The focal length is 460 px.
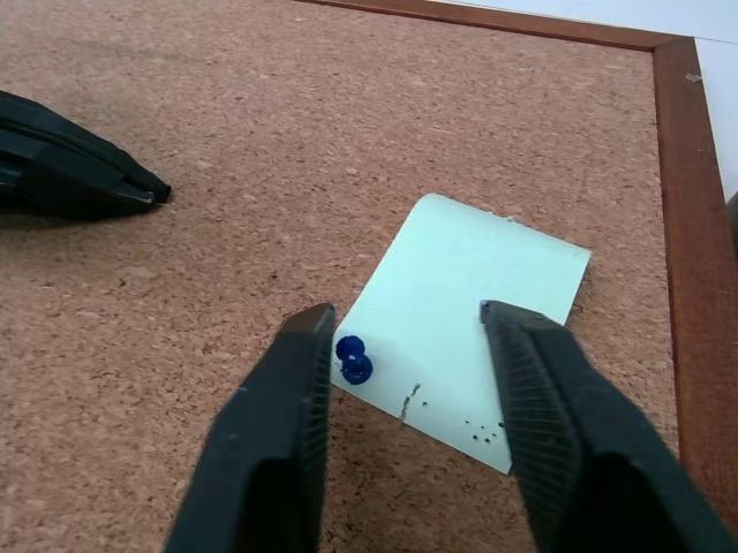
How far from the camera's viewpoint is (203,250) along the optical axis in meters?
0.135

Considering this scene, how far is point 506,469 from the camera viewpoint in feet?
0.314

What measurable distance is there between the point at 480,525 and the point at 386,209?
0.092m

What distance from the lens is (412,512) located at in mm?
91

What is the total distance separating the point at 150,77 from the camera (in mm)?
197

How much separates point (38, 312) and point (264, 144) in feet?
0.295

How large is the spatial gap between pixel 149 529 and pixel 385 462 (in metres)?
0.049

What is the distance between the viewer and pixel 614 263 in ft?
0.429

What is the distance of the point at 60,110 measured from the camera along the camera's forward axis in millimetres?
182

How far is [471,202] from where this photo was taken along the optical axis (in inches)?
5.78

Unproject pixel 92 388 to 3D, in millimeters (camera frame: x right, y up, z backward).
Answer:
(-65, -27, -108)

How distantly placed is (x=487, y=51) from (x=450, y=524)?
0.199 meters

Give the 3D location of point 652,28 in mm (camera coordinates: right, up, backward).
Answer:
(163, 141, -254)

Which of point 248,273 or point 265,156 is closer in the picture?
point 248,273

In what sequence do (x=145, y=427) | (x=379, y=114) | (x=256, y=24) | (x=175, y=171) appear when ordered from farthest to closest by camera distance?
(x=256, y=24), (x=379, y=114), (x=175, y=171), (x=145, y=427)

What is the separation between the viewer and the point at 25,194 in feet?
0.417

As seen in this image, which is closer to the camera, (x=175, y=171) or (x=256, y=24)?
(x=175, y=171)

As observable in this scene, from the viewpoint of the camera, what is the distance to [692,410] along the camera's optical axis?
0.334 feet

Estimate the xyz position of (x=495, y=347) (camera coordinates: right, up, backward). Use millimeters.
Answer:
(28, -15, -95)

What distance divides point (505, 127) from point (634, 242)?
2.57 inches

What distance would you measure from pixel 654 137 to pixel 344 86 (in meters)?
0.122

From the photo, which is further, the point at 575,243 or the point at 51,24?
the point at 51,24

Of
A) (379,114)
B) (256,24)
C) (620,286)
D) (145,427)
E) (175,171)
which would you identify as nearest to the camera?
(145,427)
